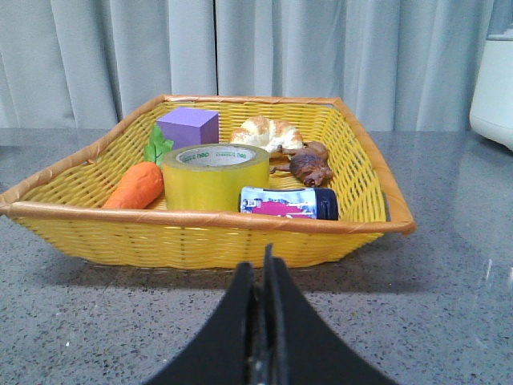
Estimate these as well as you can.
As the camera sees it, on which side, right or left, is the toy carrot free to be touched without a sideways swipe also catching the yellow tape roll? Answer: left
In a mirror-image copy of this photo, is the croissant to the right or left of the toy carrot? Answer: left
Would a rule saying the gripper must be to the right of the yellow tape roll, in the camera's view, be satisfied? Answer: yes
